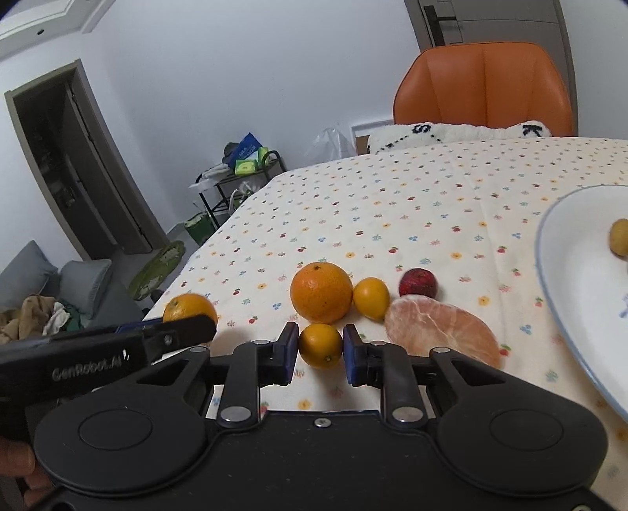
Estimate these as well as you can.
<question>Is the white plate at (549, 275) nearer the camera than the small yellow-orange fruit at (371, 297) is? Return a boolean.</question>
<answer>True</answer>
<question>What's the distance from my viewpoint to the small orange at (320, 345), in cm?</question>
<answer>Approx. 12.6 centimetres</answer>
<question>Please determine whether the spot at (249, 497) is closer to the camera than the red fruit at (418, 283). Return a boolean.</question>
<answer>True</answer>
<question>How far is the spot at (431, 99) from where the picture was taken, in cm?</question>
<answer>Approx. 65.1 centimetres</answer>
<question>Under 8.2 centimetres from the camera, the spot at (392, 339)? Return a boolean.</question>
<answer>False</answer>
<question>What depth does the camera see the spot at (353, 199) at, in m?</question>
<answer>Approx. 0.332 metres</answer>
